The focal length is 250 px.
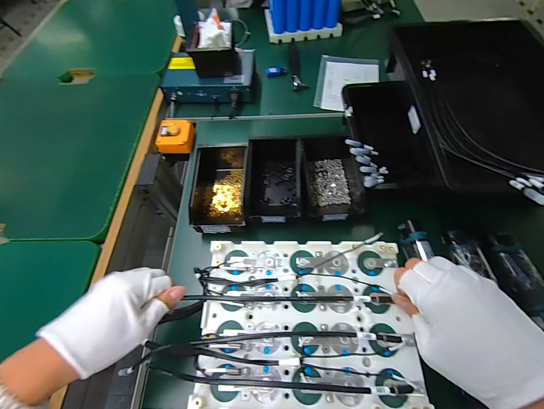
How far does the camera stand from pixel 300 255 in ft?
1.074

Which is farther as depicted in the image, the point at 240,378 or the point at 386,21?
the point at 386,21

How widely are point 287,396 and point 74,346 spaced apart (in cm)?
20.9

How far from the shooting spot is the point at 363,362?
10.62 inches

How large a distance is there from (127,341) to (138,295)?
44 mm

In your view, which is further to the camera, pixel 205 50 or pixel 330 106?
pixel 330 106

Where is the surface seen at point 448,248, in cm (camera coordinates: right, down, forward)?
(31.3, 7.7, 44.8)

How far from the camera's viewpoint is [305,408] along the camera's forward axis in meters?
0.249

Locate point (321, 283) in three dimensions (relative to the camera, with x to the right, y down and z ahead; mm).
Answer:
(60, 95, 306)

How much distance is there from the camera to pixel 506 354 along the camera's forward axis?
0.192 metres

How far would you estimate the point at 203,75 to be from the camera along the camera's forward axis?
0.637 metres

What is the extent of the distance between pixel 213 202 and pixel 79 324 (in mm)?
317

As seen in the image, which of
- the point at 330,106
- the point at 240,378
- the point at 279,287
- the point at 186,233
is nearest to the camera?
the point at 240,378

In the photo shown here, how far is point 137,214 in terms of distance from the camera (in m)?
0.543

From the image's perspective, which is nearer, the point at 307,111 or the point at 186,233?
the point at 186,233

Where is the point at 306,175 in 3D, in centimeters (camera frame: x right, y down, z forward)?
(6.3, -5.3, 46.3)

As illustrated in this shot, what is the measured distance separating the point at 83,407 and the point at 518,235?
0.750m

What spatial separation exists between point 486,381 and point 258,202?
40.3 cm

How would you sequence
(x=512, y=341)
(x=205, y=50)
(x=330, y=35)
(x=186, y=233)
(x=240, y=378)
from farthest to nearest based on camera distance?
(x=330, y=35) > (x=205, y=50) > (x=186, y=233) > (x=240, y=378) > (x=512, y=341)

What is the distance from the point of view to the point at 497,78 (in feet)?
1.848

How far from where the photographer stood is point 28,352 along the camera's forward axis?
22.9 centimetres

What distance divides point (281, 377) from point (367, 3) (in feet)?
3.585

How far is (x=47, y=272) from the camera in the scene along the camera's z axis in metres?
0.625
